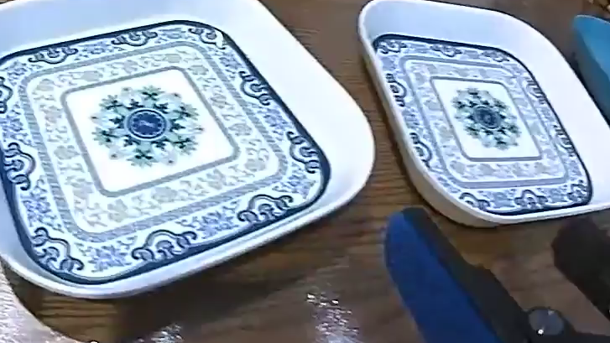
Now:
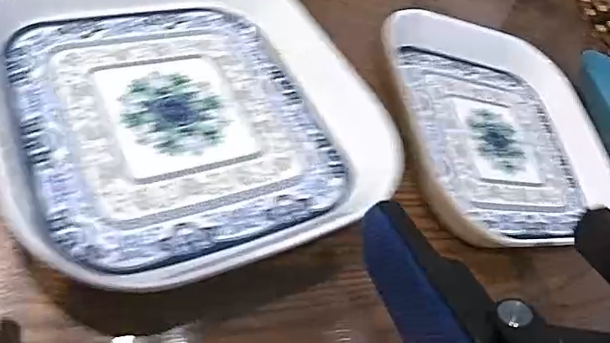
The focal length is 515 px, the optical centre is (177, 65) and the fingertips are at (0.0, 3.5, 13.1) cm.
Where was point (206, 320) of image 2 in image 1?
[187, 323]
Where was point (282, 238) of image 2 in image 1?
[259, 236]
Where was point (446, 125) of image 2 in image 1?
[430, 109]
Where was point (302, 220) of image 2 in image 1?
[280, 217]
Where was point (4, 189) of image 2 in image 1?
out of view
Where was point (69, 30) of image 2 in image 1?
[41, 58]
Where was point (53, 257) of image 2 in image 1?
[33, 272]
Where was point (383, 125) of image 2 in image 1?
[351, 118]
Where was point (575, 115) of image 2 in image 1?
[568, 84]
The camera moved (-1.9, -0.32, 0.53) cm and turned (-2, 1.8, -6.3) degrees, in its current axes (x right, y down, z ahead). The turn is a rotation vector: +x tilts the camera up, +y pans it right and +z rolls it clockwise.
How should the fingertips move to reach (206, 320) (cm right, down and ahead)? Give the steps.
Match in image 1: (187, 323)
Lens distortion: too large to triangulate
Depth ≈ 14.3 cm
Right of the camera ≈ 0.9 cm
Down from the camera ≈ 7.8 cm
Offset = (right, down, depth) - fingertips = (0.9, 7.8, 14.3) - (0.0, 3.5, 13.1) = (0.9, 4.3, 1.2) cm
Between the fingers? no
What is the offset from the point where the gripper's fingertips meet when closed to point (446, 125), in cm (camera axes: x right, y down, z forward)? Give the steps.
Match in image 1: (430, 109)
Lens distortion: too large to triangulate
Depth ≈ 22.8 cm
Right of the camera ≈ 13.2 cm
Down from the camera ≈ 3.0 cm
Offset = (right, down, depth) - fingertips = (13.2, 3.0, 22.8) - (0.0, 3.5, 13.1) = (13.2, -0.5, 9.7) cm
Between the fingers? no
